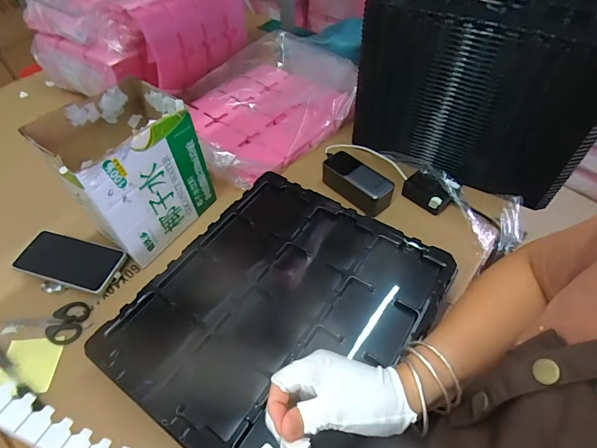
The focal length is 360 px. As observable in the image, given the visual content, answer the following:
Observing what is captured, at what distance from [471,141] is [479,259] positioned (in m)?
0.191

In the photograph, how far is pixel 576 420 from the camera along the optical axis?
0.219 metres

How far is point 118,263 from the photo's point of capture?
57.3 cm

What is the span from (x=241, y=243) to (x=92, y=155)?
27.9cm

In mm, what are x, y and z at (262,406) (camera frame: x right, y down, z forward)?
(-40, 200, 395)

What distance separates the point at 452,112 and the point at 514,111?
0.095m

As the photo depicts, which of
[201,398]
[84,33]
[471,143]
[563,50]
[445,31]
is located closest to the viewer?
[201,398]

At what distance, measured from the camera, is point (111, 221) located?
0.489m

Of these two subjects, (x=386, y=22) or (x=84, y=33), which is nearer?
(x=386, y=22)

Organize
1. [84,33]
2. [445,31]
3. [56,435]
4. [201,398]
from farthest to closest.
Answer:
[84,33] → [445,31] → [201,398] → [56,435]

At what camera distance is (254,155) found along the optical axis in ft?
2.357

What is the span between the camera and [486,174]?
0.609 metres

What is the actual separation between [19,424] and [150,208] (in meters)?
0.304

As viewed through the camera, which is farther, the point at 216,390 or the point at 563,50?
the point at 563,50

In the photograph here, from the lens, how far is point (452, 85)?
0.563m

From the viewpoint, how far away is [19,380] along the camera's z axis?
480mm

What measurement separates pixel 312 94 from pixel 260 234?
0.369 metres

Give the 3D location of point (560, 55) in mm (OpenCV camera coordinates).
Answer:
(330, -213, 453)

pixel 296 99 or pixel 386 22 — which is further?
pixel 296 99

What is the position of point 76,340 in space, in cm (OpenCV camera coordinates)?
(-31.6, 16.6, 51.2)

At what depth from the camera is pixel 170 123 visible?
50.4 centimetres

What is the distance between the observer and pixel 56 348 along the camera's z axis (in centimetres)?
50.4

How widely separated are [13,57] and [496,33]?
2.226 metres
